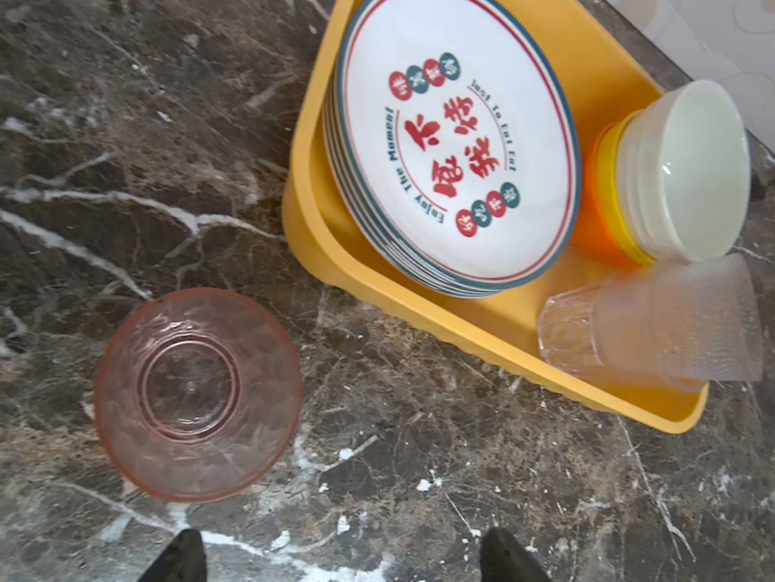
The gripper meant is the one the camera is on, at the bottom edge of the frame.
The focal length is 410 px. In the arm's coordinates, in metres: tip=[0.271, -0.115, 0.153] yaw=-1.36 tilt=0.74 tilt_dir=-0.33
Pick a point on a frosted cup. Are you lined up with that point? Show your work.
Frosted cup: pixel (665, 327)
Spot straight below the gripper: (225, 460)
Error right in the picture ≈ 0.243 m
Error up in the picture ≈ 0.069 m
Picture right, in the arm's axes = (cos(yaw), sin(yaw)) = (cos(-1.36), sin(-1.36)) = (0.209, -0.978)
Picture up, in the arm's axes = (-sin(yaw), cos(yaw)) = (0.978, 0.209)
Move = error right * picture right + error up * picture up = 0.243 * (0.209, -0.978) + 0.069 * (0.978, 0.209) = (0.118, -0.223) m
Target = tip + move = (0.271, -0.115) + (0.118, -0.223) = (0.389, -0.338) m
Distance to move = sqrt(0.118^2 + (-0.223)^2) = 0.252 m
Lined up (within 0.02 m)? 0.252 >= 0.02, so no
